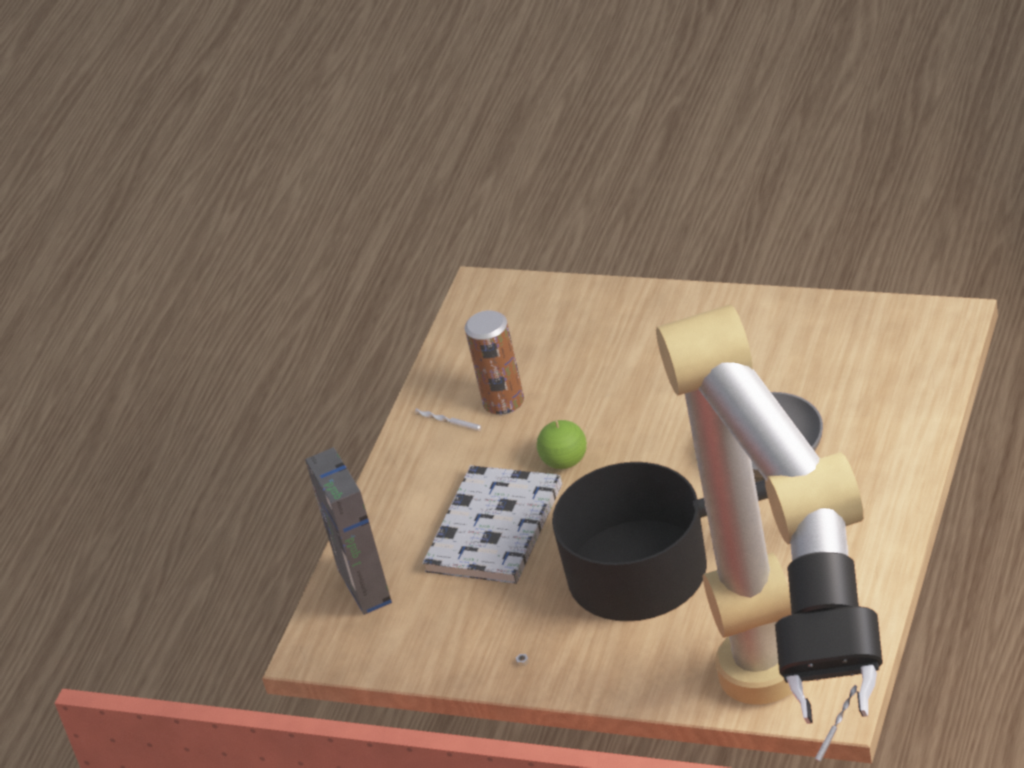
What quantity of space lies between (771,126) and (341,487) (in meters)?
2.00

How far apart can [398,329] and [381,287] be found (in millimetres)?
122

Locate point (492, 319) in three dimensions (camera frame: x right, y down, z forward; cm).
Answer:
(-2.4, -7.9, 367.9)

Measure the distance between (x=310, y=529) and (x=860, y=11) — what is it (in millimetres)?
1528

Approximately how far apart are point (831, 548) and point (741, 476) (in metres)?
0.18

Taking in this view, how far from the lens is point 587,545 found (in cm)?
353.8

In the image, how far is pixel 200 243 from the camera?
207.00 inches

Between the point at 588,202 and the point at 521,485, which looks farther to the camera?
the point at 588,202

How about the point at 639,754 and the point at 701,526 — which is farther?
the point at 639,754

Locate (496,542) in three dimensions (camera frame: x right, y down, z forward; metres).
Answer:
(-0.018, 0.188, 3.552)

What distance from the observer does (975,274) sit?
4.83 metres

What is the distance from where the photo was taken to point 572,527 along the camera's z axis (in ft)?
11.52

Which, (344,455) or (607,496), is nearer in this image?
(607,496)

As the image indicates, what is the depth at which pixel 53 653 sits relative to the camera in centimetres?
454.0

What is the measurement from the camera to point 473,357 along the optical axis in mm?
3694

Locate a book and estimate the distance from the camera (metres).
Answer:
[493,524], 3.577 metres

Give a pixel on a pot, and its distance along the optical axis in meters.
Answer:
(632, 540), 3.531 meters

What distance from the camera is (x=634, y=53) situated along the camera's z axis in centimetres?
546.4

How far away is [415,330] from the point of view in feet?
16.31
